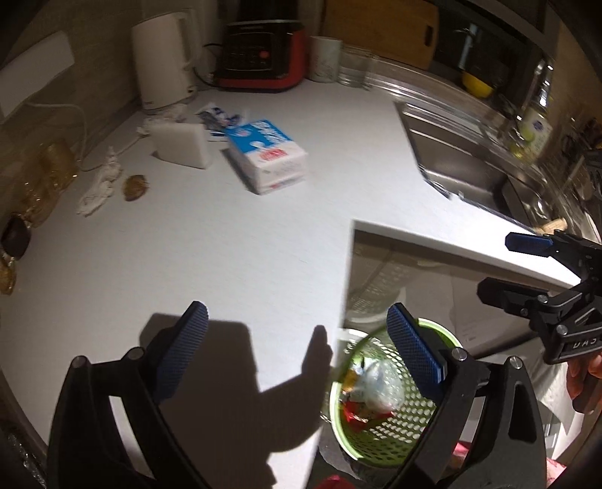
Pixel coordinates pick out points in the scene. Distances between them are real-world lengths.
If I drew a straight line from point (227, 361) to point (171, 180), how long would it be?
Answer:
around 9.5 inches
how far is point (433, 210) from point (443, 169) in real life
Answer:
around 19.2 inches
Give me the difference in range between point (298, 155) and point (227, 361), the first being farther.
Answer:
around 3.2 inches
